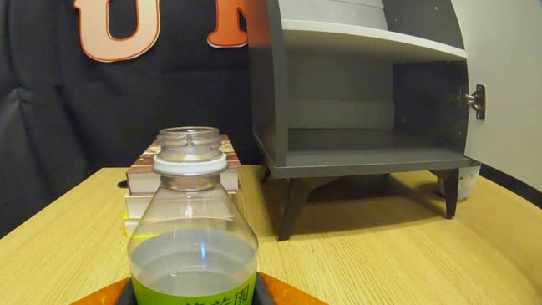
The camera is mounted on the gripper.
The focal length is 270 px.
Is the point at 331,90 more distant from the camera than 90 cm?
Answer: No
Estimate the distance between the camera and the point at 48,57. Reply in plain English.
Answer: 60.1 cm or so.
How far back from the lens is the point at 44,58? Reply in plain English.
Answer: Maybe 60.2 cm.
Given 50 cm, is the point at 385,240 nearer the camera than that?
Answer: Yes
